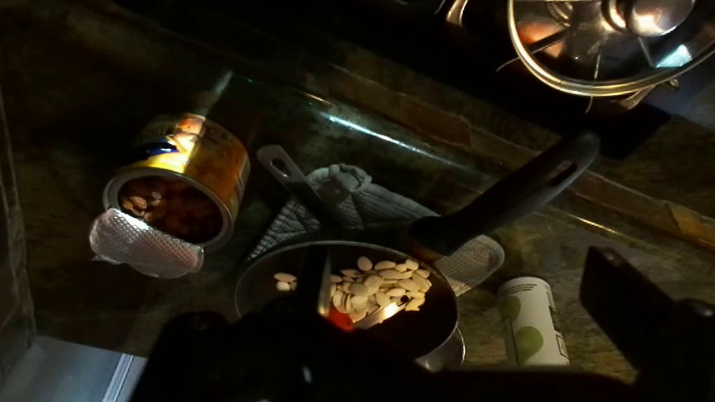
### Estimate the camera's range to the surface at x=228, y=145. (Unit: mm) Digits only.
337

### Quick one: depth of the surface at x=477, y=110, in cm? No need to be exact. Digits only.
41

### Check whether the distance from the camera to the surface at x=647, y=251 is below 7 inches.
No

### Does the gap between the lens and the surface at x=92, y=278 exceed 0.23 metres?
Yes

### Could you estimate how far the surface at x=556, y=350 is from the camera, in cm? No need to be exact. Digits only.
41

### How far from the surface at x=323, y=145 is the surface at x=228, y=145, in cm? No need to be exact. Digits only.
7

